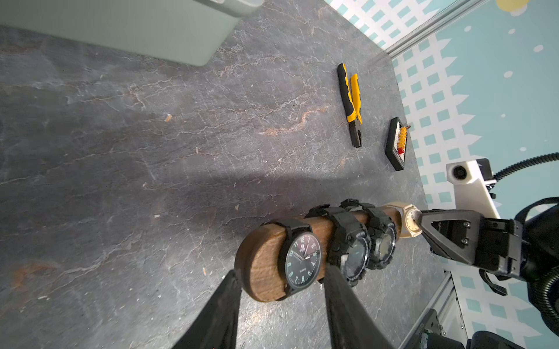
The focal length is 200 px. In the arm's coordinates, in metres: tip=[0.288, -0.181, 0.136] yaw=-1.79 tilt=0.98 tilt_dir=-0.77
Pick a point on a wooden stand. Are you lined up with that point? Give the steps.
Wooden stand: pixel (263, 282)
Where the gripper would land if lowered vertically: (232, 267)
Error right in the image: about 0.017 m
Error up in the image: about -0.008 m
Image right, in the arm's axes = (cos(yaw), sin(yaw)) = (cos(-1.79), sin(-1.79)) = (-0.217, -0.976)
Image up, in the arm's axes = (-sin(yaw), cos(yaw)) = (0.976, -0.217)
Move = error right * image right + error up * image up = 0.017 * (-0.217, -0.976) + (-0.008) * (0.976, -0.217) = (-0.011, -0.015) m
Target = tip + move = (0.288, -0.181) + (-0.011, -0.015) = (0.277, -0.196) m
Distance to move = sqrt((-0.011)^2 + (-0.015)^2) = 0.019 m
Lined up (within 0.02 m)? 0.019 < 0.02, so yes
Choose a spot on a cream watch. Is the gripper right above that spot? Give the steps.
Cream watch: pixel (408, 211)
Where the gripper would land if lowered vertically: (232, 267)
Error right in the image: about 0.247 m
Error up in the image: about 0.051 m
Image right, in the arm's axes = (cos(yaw), sin(yaw)) = (cos(-1.79), sin(-1.79)) = (-0.217, -0.976)
Image up, in the arm's axes = (-sin(yaw), cos(yaw)) = (0.976, -0.217)
Move = error right * image right + error up * image up = 0.247 * (-0.217, -0.976) + 0.051 * (0.976, -0.217) = (-0.004, -0.252) m
Target = tip + move = (0.288, -0.181) + (-0.004, -0.252) = (0.284, -0.433) m
Distance to move = sqrt((-0.004)^2 + (-0.252)^2) = 0.252 m
Lined up (within 0.02 m)? 0.252 >= 0.02, so no
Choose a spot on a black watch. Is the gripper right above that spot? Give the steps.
Black watch: pixel (381, 227)
Where the gripper would land if lowered vertically: (232, 267)
Error right in the image: about 0.152 m
Error up in the image: about 0.029 m
Image right, in the arm's axes = (cos(yaw), sin(yaw)) = (cos(-1.79), sin(-1.79)) = (-0.217, -0.976)
Image up, in the arm's axes = (-sin(yaw), cos(yaw)) = (0.976, -0.217)
Move = error right * image right + error up * image up = 0.152 * (-0.217, -0.976) + 0.029 * (0.976, -0.217) = (-0.005, -0.155) m
Target = tip + move = (0.288, -0.181) + (-0.005, -0.155) = (0.283, -0.336) m
Distance to move = sqrt((-0.005)^2 + (-0.155)^2) = 0.155 m
Lined up (within 0.02 m)? 0.155 >= 0.02, so no
